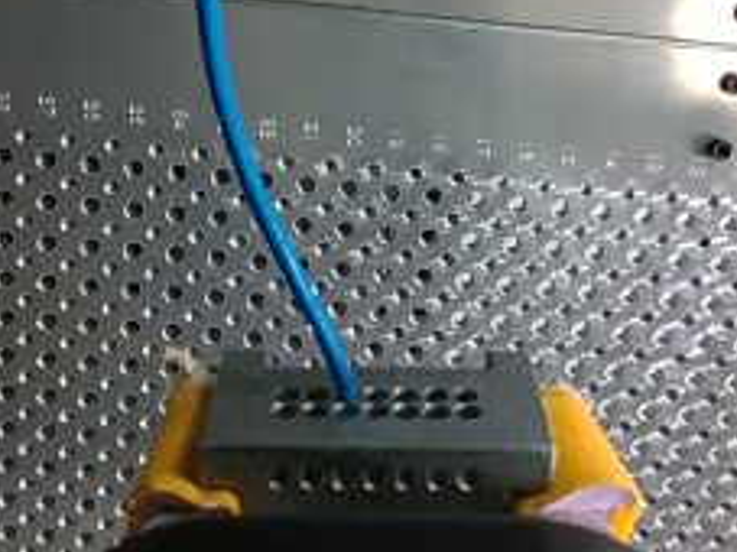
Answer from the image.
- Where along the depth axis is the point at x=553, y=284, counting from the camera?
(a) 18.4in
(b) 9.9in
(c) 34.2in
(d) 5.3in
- (a)
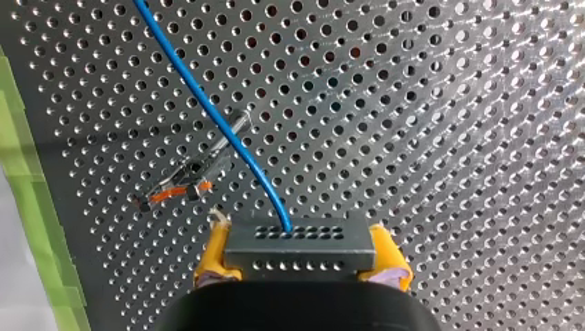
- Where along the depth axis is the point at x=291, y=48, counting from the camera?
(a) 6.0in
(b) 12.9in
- (b)
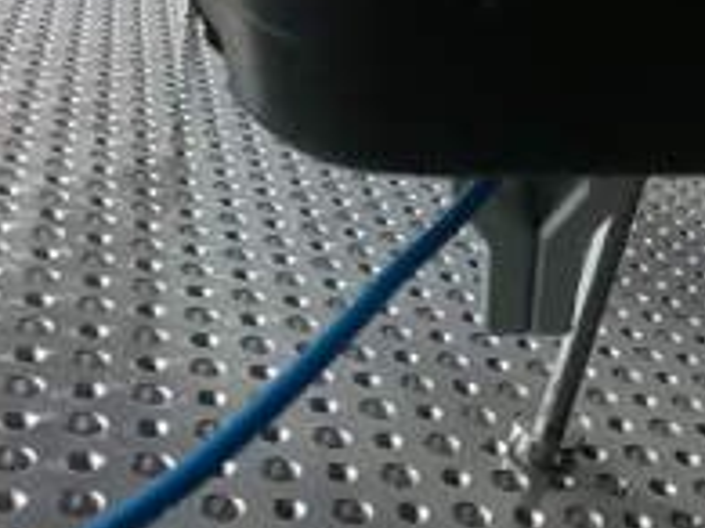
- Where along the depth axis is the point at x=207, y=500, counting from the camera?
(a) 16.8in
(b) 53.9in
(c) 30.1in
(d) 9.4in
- (d)
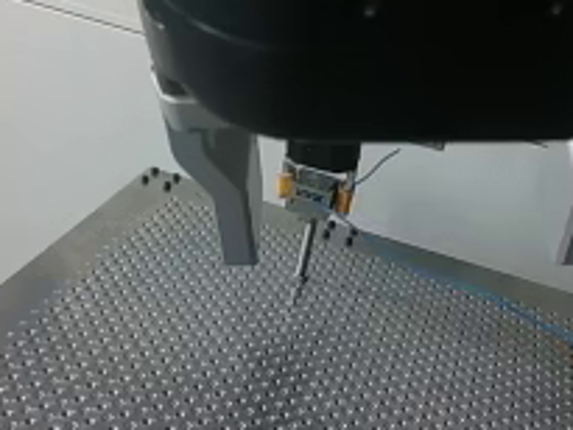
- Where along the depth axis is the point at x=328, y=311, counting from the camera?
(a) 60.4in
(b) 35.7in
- (b)
